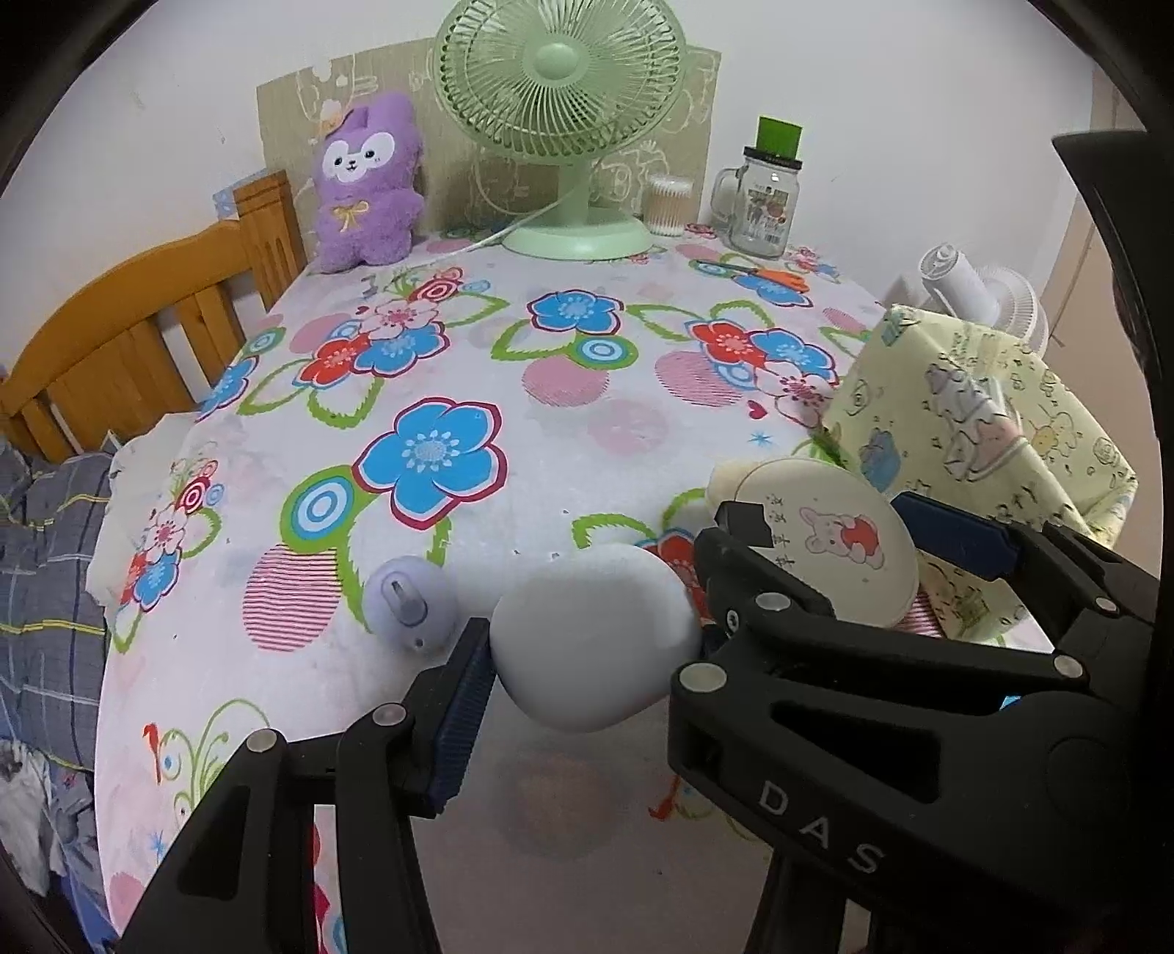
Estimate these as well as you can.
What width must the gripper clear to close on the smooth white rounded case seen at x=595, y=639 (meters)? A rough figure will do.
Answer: 0.05 meters.
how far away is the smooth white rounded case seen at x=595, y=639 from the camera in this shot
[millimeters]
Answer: 103 millimeters.
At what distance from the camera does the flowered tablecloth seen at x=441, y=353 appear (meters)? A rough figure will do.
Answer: 0.29 meters.
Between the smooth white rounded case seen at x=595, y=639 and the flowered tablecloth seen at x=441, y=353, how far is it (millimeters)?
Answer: 257 millimeters.
